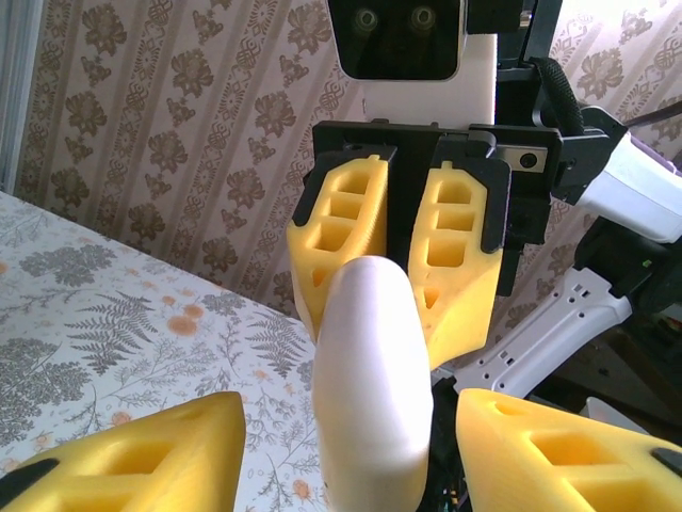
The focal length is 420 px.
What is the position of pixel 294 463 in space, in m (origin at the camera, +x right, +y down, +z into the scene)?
(-0.057, 0.236, 0.472)

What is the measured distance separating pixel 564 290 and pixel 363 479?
1.419 ft

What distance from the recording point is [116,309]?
552 mm

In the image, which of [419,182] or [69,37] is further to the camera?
[69,37]

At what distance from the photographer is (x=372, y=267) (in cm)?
8.8

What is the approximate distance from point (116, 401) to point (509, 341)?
430mm

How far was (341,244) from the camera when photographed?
12.8 cm

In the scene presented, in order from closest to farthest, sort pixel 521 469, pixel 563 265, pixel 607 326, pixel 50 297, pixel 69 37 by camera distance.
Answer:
1. pixel 521 469
2. pixel 607 326
3. pixel 50 297
4. pixel 69 37
5. pixel 563 265

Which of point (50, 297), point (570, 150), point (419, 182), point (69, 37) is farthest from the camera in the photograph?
point (69, 37)

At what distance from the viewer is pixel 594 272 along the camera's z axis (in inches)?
16.90

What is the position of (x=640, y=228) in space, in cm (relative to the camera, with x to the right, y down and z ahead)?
(26.3, -2.5, 36.5)

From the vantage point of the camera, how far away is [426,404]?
7.2 cm

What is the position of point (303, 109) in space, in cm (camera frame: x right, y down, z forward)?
(-6.6, -23.3, 65.6)

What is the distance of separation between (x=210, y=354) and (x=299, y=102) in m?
0.401

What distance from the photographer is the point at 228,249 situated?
75.2cm

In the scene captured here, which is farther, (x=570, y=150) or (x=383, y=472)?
(x=570, y=150)

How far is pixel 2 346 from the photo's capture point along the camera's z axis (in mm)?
434

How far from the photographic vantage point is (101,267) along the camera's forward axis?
61.3 cm

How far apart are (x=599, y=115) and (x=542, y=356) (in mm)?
264

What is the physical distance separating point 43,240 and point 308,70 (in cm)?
46.9

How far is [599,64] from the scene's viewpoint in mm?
607

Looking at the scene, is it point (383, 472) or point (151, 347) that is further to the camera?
point (151, 347)

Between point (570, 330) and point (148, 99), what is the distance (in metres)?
0.679
